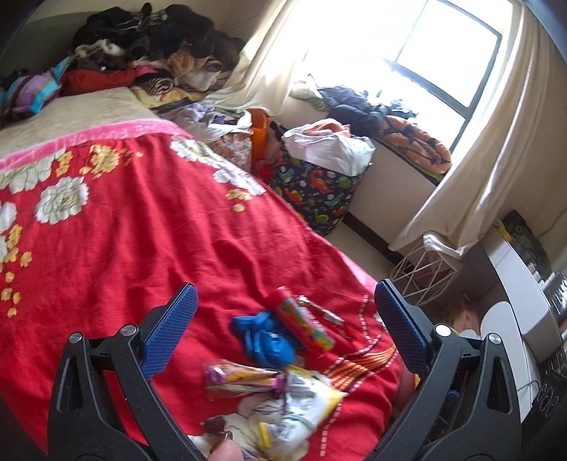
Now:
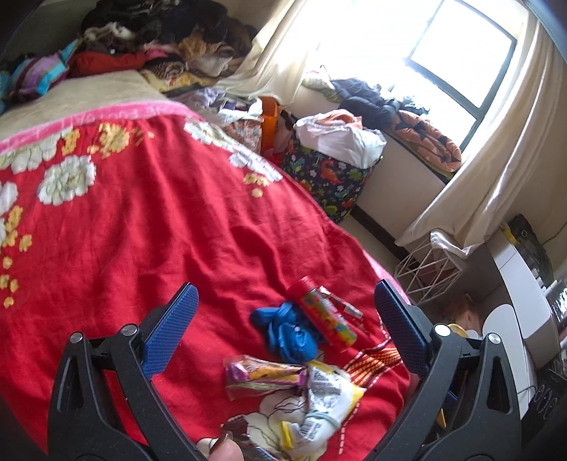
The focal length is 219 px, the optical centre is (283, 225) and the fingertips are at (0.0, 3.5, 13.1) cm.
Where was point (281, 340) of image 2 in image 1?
[257, 346]
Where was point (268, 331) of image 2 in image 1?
[245, 338]
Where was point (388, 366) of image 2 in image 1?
[372, 371]
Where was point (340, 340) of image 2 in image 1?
[316, 346]
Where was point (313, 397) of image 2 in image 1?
[290, 400]
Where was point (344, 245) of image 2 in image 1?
[325, 254]
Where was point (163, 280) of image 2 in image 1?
[149, 292]
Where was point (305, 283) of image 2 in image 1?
[282, 292]
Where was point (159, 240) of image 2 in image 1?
[146, 256]
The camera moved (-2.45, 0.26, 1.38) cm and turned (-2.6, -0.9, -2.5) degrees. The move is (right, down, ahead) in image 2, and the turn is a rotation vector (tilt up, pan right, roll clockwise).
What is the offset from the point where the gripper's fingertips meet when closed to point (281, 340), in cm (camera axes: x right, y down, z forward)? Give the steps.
Match in image 1: (257, 346)
Lens distortion: too large to triangulate
Estimated depth ≈ 17.7 cm
Right of the camera ≈ -0.1 cm
Down from the camera ≈ 10.2 cm
Offset = (right, down, depth) - fingertips = (-0.1, 10.2, 17.7) - (0.0, 3.5, 13.1) = (-0.1, 6.7, 4.6) cm
Between the fingers? no
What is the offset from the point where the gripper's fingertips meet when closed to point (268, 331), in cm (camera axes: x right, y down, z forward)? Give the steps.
Match in image 1: (245, 338)
Lens distortion: too large to triangulate
Estimated depth ≈ 18.5 cm
Right of the camera ≈ -1.4 cm
Down from the camera ≈ 9.8 cm
Offset = (right, down, depth) - fingertips = (-1.4, 9.8, 18.5) - (0.0, 3.5, 13.1) = (-1.4, 6.3, 5.4) cm
Between the fingers? no
